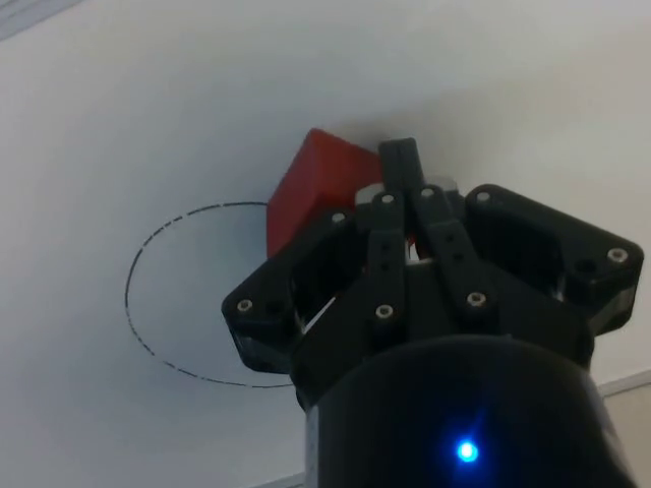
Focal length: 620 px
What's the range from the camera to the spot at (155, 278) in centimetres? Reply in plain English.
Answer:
Its depth is about 32.2 centimeters.
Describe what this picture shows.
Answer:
A black robotic gripper with a glowing blue light is over a red block on a whitish surface, beside a thin dark curved outline.
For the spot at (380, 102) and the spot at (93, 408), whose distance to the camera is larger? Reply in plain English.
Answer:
It's the spot at (93, 408).
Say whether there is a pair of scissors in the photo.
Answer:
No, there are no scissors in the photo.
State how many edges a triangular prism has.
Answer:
A triangular prism has nine edges.
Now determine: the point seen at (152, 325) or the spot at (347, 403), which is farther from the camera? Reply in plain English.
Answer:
The more distant is the point seen at (152, 325).
